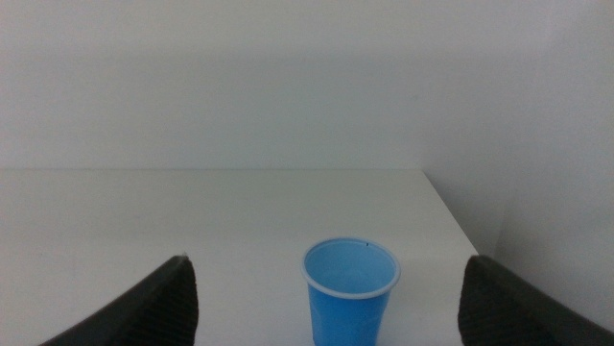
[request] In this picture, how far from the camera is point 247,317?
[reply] Roughly 36.9 centimetres.
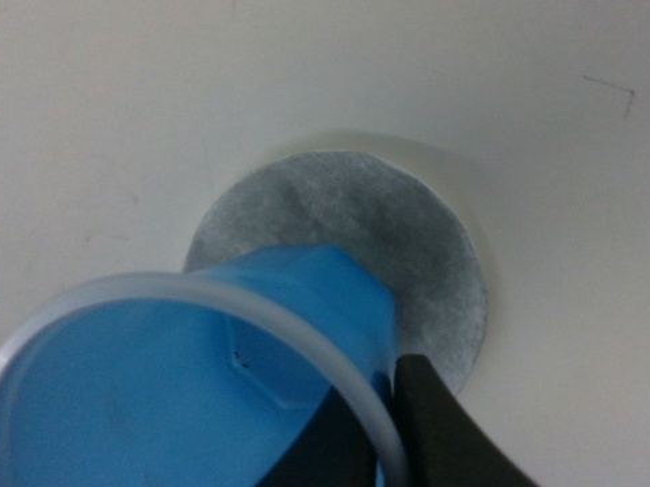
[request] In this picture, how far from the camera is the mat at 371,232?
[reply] Roughly 17.0 centimetres.
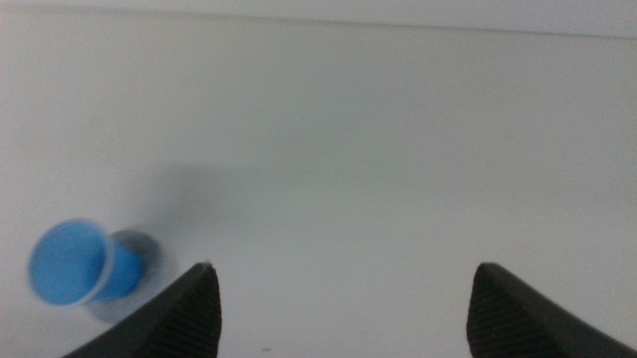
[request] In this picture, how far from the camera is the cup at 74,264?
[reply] Roughly 37.7 centimetres.
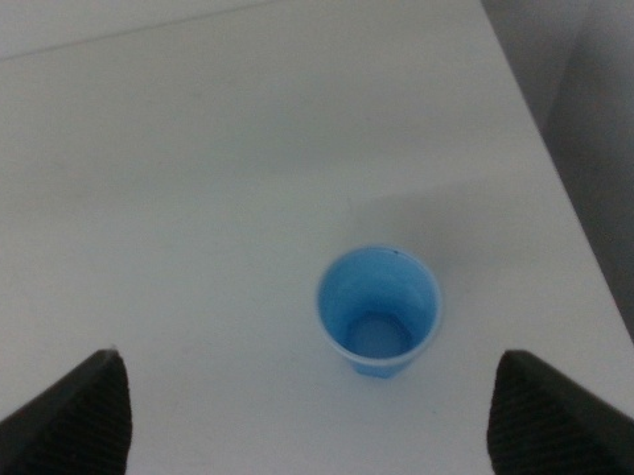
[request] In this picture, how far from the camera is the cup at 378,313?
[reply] Roughly 40.5 centimetres.
